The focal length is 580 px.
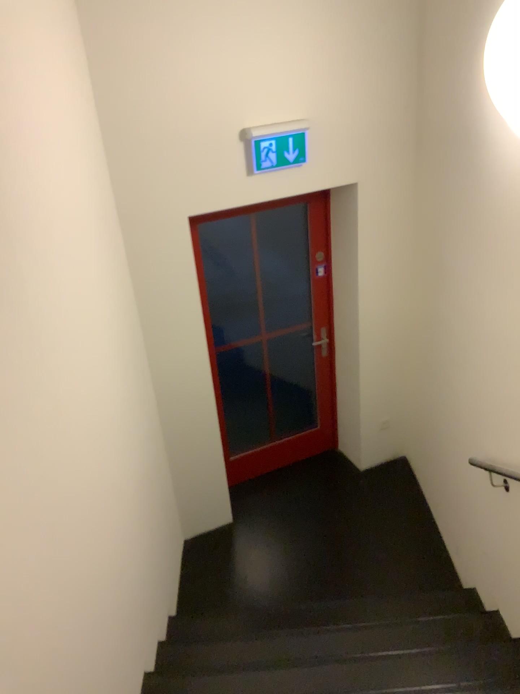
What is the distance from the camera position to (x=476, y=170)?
249cm

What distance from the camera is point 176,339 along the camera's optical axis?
3264mm

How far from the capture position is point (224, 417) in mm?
4336

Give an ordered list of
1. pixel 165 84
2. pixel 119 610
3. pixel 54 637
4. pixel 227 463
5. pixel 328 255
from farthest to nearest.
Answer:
1. pixel 227 463
2. pixel 328 255
3. pixel 165 84
4. pixel 119 610
5. pixel 54 637

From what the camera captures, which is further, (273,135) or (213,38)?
(273,135)

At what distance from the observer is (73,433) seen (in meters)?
1.89

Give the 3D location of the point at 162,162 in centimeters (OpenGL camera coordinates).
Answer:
(-47, 87, -285)

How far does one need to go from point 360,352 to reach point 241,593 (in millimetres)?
1698

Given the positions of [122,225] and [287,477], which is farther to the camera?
[287,477]

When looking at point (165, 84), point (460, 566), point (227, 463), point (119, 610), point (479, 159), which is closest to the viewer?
point (119, 610)

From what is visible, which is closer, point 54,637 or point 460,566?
point 54,637

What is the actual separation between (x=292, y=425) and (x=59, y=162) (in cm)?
307

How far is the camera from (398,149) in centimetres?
336

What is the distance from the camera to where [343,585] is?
3.32 meters

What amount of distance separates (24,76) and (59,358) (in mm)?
847

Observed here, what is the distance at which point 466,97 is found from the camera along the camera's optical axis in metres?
2.56

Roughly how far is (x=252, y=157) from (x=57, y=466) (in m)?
1.92

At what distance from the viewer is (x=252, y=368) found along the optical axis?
4.26 meters

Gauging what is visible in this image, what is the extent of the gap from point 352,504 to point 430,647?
1462mm

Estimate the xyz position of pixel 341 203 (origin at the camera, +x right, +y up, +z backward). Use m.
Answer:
(0.49, 0.81, -3.45)

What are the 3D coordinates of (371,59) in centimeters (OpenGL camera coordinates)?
(60, 149, -309)

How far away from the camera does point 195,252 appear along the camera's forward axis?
3111 mm

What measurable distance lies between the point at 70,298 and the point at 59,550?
0.81 meters
